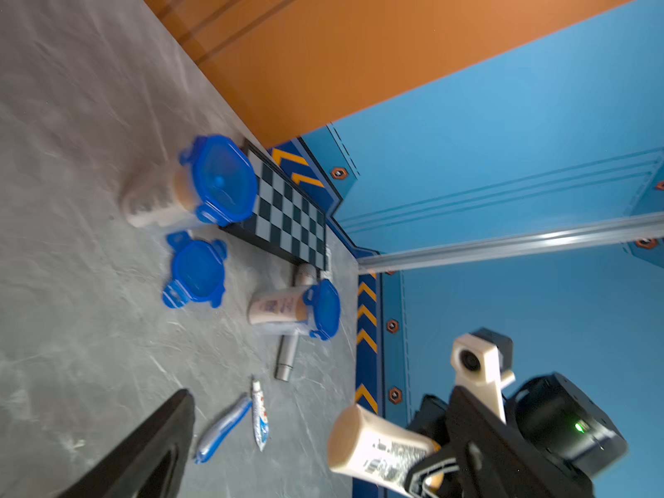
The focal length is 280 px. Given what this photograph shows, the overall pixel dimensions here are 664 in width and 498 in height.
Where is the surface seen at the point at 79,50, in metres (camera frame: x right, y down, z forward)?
(-0.285, -0.210, 0.302)

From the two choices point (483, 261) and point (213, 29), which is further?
point (483, 261)

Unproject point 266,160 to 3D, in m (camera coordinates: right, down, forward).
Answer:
(-0.128, -0.161, 0.534)

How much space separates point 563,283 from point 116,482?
101.0 cm

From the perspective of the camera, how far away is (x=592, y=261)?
31.06 inches

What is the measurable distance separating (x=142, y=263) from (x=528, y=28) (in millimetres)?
605

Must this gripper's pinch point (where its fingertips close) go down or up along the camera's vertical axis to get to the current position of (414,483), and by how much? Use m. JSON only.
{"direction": "down", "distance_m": 0.116}

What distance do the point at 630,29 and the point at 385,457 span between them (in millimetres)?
632

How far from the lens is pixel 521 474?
6.8cm

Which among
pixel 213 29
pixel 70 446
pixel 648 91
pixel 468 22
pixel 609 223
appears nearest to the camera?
pixel 70 446

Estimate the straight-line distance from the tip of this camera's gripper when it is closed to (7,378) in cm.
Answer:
30.3

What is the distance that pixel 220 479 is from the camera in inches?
15.66

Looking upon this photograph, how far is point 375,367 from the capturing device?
92.1cm

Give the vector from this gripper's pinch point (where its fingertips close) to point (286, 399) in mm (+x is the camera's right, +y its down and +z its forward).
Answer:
(-88, 230, 458)

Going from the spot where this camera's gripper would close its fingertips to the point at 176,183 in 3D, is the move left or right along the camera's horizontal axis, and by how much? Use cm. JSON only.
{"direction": "left", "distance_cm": 15.1}

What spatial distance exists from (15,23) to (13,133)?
0.348 ft

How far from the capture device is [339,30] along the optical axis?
420 mm

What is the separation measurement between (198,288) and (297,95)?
36.5cm

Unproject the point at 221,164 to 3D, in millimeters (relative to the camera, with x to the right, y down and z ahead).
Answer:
(-116, -84, 287)

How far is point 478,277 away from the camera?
901mm

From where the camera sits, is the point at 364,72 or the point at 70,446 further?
the point at 364,72

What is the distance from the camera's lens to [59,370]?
0.841 ft

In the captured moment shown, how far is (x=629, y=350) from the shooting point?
689 mm

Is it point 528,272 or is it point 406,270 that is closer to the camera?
point 528,272

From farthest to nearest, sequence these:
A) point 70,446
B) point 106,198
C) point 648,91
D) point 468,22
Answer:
1. point 648,91
2. point 468,22
3. point 106,198
4. point 70,446

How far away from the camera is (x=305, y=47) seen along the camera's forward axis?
44.1 cm

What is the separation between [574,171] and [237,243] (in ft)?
2.449
